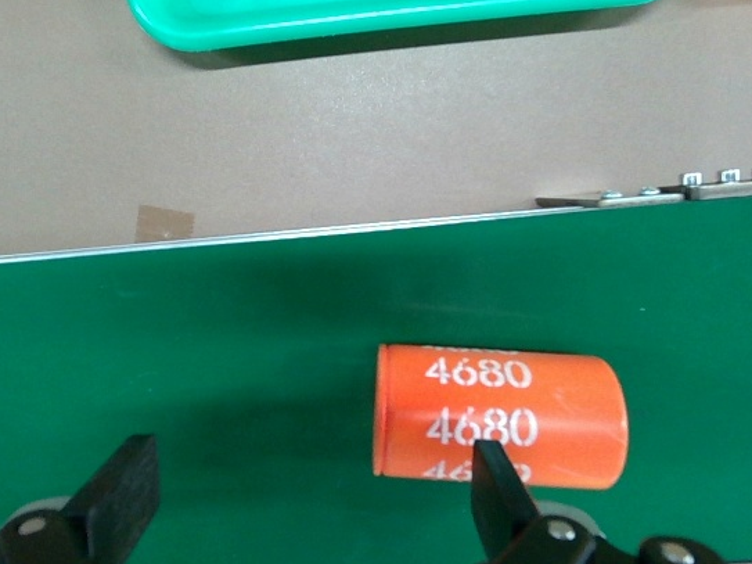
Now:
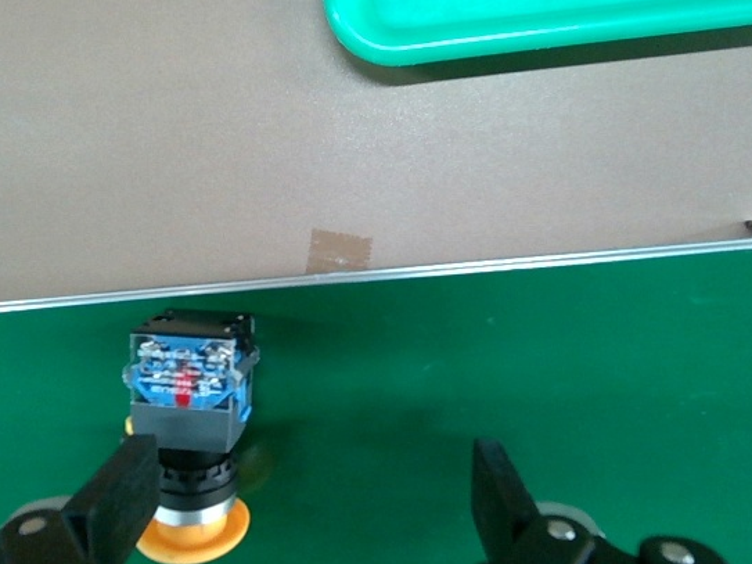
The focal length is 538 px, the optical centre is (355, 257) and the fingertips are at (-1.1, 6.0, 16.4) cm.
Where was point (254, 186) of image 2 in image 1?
[81, 164]
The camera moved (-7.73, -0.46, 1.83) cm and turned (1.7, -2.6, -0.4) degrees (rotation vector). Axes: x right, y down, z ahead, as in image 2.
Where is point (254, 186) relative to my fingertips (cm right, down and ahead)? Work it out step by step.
Match in image 1: (81, 164)
Lens distortion: small
Corrected for the turn = (81, 164) rotated by (-1.7, 2.6, 0.4) degrees = (113, 180)
Disparity in x = 113 - 254 = -141 px
Pixels from centre = 113 - 355 = -242 px
Depth = (focal length × move right - pixels from centre × move ahead) / disparity = (538 × (-7.73) - (-242) × 1.83) / (-141) = (-4158.74 - (-442.86)) / (-141) = -3715.88 / (-141) = 26.4 cm
Right of the camera = (x - centre x) × depth / focal length = (254 - 355) × 26.4 / 538 = -5.0 cm
Down from the camera = (y - centre y) × depth / focal length = (186 - 257) × 26.4 / 538 = -3.5 cm
From the fingertips = (right, down, depth) - fingertips = (-5.0, -3.5, 26.4) - (-1.1, 6.0, 16.4) = (-3.9, -9.5, 10.0) cm
Between the fingers? no
